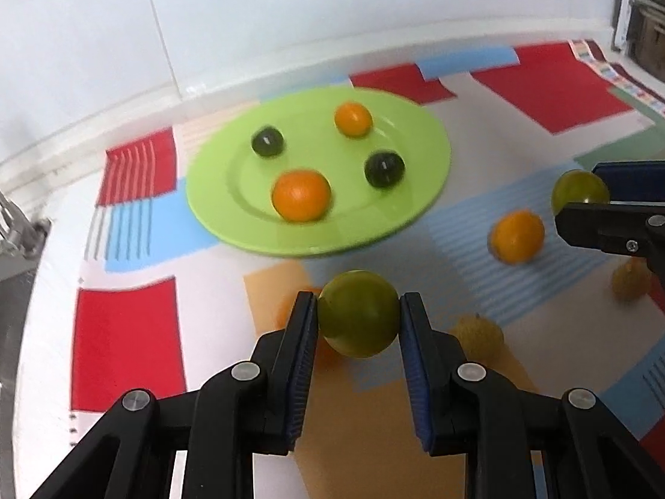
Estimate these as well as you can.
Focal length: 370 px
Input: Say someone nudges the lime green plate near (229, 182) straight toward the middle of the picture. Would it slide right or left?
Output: right
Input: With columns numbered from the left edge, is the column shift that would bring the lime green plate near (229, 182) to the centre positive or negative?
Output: positive
